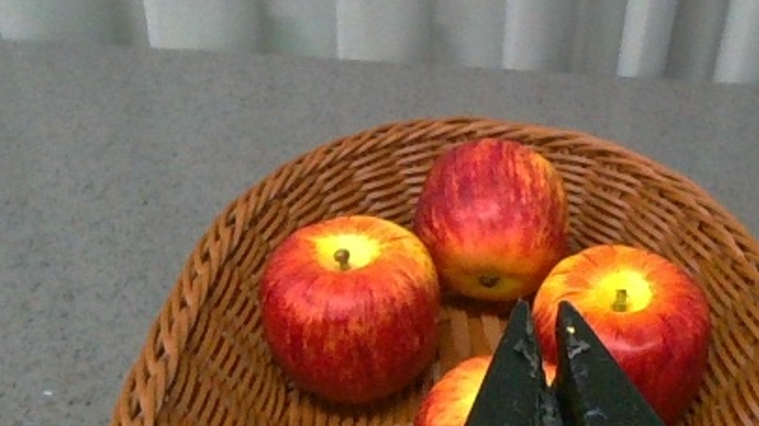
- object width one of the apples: 6.7 cm
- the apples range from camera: 26.9 cm
